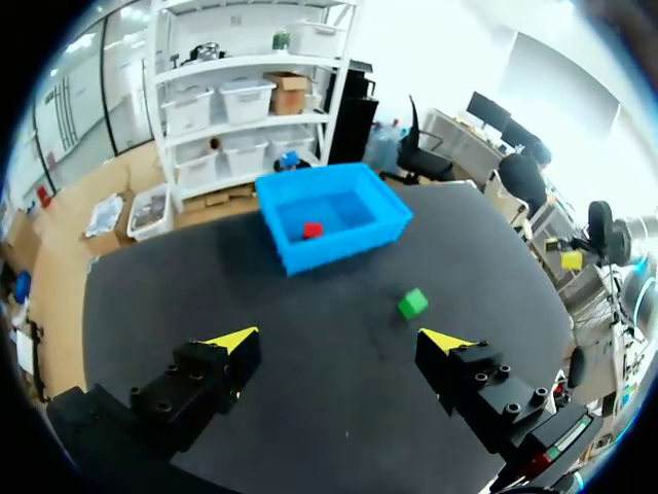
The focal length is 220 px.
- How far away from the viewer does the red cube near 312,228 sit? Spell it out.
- thirty-five centimetres
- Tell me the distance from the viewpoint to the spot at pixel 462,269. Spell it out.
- forty-one centimetres
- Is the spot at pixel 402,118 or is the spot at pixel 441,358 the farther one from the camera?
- the spot at pixel 402,118
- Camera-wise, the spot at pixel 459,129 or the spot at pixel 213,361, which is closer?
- the spot at pixel 213,361
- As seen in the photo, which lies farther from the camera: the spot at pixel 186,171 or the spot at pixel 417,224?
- the spot at pixel 186,171
